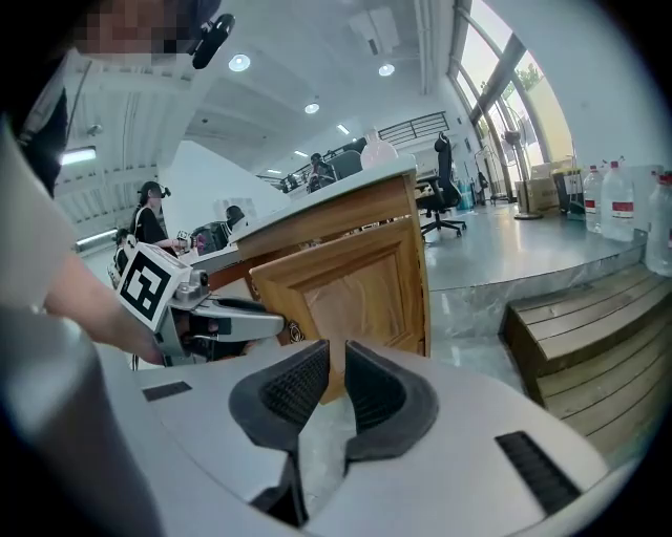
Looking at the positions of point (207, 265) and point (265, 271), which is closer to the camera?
point (265, 271)

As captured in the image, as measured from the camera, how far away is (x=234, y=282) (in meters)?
0.498

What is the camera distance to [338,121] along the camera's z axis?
18.252 ft

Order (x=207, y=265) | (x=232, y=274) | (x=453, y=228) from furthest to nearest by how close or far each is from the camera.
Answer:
(x=453, y=228)
(x=207, y=265)
(x=232, y=274)

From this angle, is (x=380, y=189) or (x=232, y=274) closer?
(x=380, y=189)

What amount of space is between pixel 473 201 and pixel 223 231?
611.9 centimetres

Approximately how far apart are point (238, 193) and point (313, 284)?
15.790ft

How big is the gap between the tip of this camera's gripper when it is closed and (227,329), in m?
0.117

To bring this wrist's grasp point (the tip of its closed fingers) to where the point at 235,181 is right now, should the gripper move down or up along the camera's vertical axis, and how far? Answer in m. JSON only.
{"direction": "up", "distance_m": 2.289}

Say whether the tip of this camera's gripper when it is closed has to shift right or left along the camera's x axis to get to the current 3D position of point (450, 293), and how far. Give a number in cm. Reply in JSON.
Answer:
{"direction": "right", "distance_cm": 53.8}

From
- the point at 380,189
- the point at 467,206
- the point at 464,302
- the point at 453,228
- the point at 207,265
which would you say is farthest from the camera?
the point at 467,206

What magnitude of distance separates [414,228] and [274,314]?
0.274 meters

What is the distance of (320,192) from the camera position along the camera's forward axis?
31.7 cm

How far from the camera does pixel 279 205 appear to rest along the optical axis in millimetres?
5192

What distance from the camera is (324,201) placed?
1.103 ft

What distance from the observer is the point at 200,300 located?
0.152 meters

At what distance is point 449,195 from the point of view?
4.513ft

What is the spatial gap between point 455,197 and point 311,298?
1.883 m

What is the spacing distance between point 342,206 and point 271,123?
8.236 metres

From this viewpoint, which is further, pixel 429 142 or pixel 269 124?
pixel 269 124

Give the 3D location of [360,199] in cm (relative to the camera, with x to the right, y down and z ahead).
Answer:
(4.8, -12.7, 30.5)

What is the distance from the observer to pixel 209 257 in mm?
876

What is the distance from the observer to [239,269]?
0.520m

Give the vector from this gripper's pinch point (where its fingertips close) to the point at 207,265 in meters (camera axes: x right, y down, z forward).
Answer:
(-0.828, -0.030, 0.753)

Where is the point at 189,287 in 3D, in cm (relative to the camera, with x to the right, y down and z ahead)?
(-17.7, 3.1, 14.9)

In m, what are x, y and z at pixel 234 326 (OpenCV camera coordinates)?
(-0.109, 0.069, 0.146)

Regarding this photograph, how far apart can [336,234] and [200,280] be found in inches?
10.95
